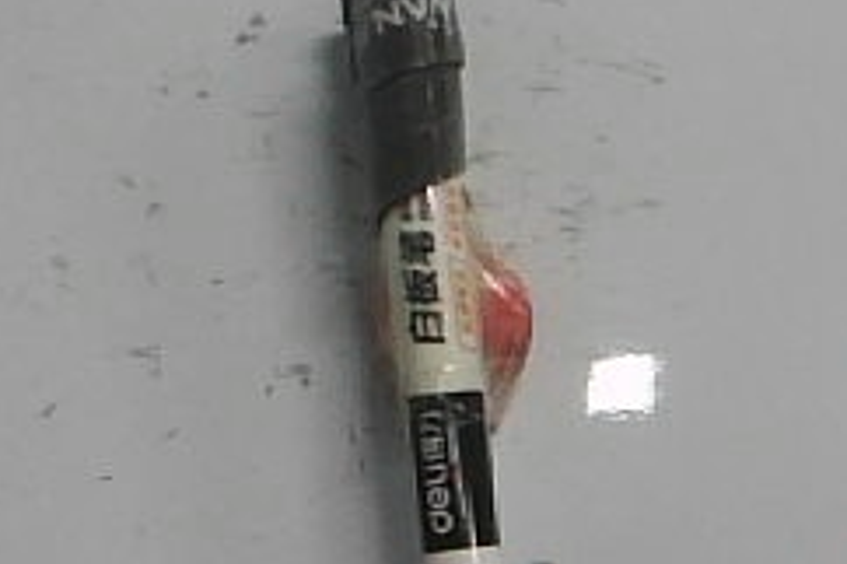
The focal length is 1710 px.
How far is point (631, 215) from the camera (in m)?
0.33
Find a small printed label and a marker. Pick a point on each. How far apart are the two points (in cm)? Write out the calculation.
Small printed label: pixel (446, 418), depth ≈ 30.3 cm
Marker: pixel (400, 8), depth ≈ 30.6 cm
Gap in the image plane ≈ 7.3 cm
Depth gap = 30.6 − 30.3 = 0.3 cm
Distance = √(gap in the image plane² + depth gap²) = √(7.3² + 0.3²) = 7.3 cm
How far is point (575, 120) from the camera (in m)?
0.33
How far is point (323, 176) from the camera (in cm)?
33.2
